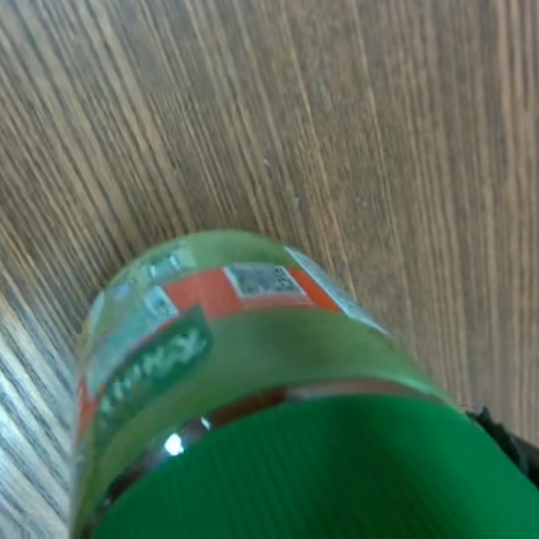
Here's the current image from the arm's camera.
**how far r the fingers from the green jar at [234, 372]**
Looks like 4.0 centimeters.

